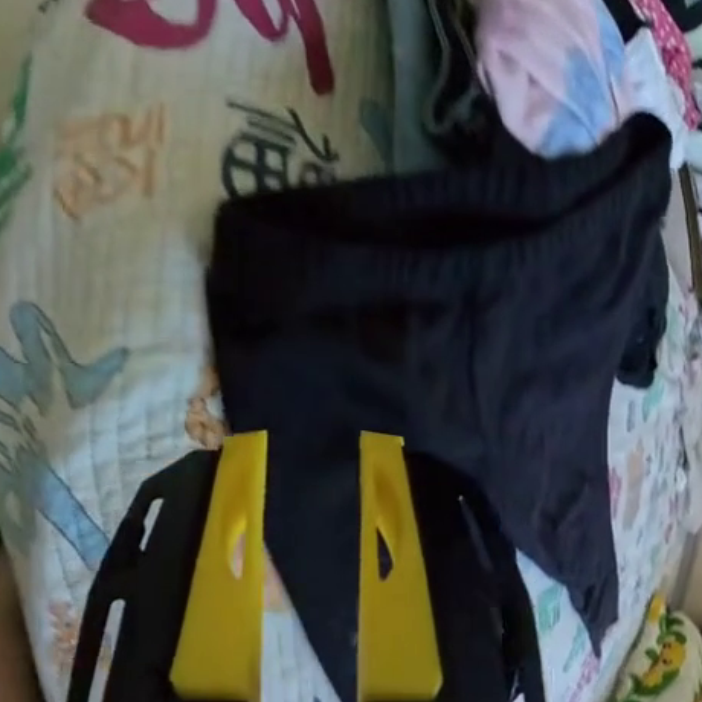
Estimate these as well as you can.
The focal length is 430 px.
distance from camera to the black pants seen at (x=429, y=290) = 9.0 inches
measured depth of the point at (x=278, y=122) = 9.3 inches
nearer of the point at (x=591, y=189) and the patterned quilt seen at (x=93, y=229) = the patterned quilt seen at (x=93, y=229)
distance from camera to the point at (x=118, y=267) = 7.3 inches
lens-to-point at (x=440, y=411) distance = 10.3 inches
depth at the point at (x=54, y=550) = 6.6 inches
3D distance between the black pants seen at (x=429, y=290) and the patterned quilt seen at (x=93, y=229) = 6.8 inches
